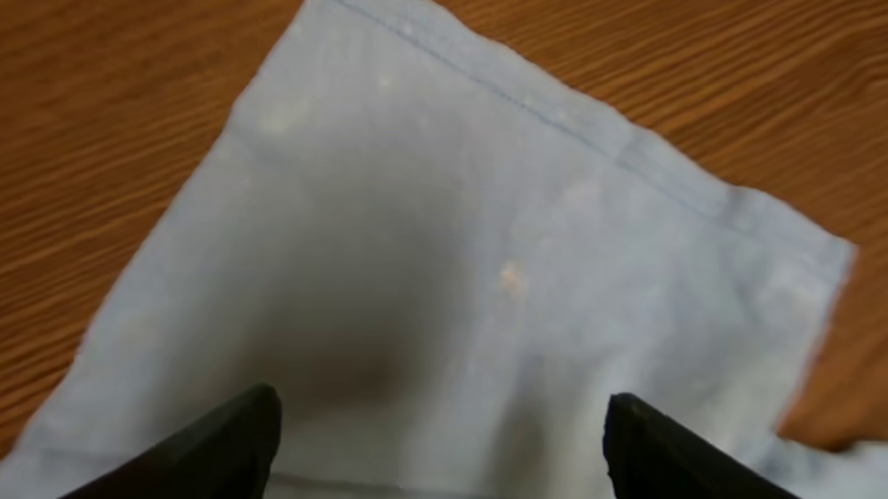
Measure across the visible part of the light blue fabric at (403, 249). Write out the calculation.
Actual size ~ 24.3 cm
Edges: (140, 249), (851, 249)
Size in pixels = 851 - 140 = 711 px
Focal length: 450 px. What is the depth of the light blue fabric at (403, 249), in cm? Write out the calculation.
Distance = focal length * actual size / size in pixels = 450 * 24.3 / 711 = 15.4 cm
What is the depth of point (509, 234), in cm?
15.0
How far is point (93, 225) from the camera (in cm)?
13.5
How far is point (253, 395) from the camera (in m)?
0.086
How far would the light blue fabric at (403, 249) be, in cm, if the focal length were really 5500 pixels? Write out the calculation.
Distance = focal length * actual size / size in pixels = 5500 * 24.3 / 711 = 188.0 cm
